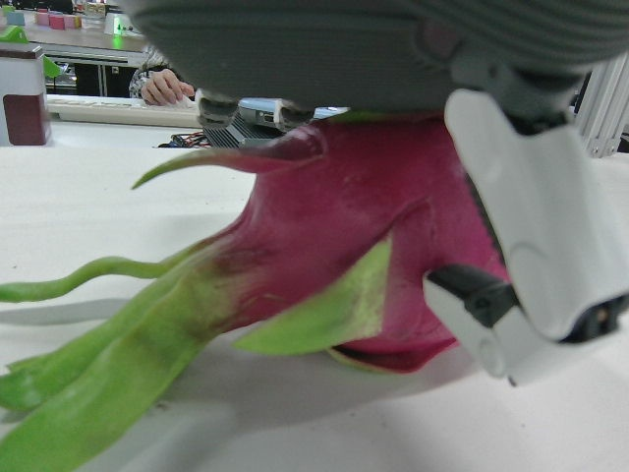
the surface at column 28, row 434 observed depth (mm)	115
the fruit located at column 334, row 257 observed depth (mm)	138
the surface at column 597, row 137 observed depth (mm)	619
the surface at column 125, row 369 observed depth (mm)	129
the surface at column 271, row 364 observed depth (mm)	181
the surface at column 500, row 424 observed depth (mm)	167
